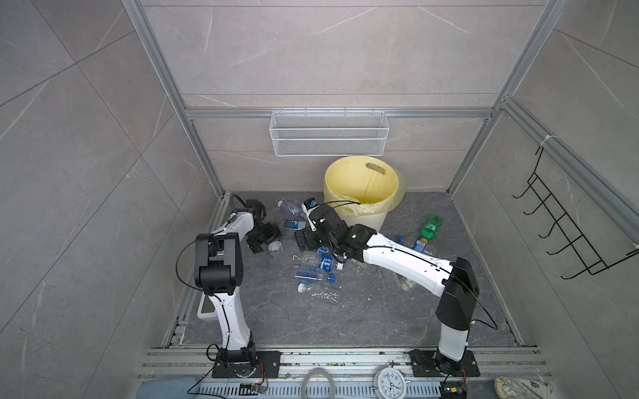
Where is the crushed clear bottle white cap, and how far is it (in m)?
(302, 288), 0.880 m
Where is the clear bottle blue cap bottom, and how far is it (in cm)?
(305, 271), 88.5 cm
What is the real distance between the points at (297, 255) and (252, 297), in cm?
22.9
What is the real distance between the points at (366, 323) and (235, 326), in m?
0.440
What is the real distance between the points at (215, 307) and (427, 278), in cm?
48.8
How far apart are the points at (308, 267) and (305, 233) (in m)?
0.255
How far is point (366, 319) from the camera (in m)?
0.843
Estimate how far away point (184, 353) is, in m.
0.783
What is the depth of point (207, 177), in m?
1.155
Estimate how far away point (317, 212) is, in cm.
61.3
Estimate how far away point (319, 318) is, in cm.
84.5
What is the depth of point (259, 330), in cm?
81.7
